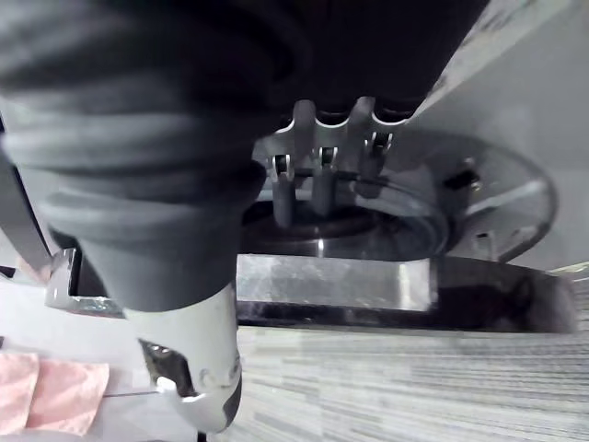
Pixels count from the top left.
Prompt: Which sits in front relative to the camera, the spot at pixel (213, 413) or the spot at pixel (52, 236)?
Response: The spot at pixel (213, 413).

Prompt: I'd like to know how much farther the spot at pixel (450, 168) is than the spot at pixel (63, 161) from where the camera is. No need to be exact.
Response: Approximately 11 cm.

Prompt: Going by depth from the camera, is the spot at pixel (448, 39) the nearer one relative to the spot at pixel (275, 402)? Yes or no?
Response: Yes.

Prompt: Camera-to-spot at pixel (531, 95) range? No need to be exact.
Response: Approximately 12 cm.

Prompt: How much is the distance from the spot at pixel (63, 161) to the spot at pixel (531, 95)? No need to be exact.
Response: Approximately 16 cm.

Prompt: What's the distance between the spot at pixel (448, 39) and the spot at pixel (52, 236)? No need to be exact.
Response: Approximately 26 cm.

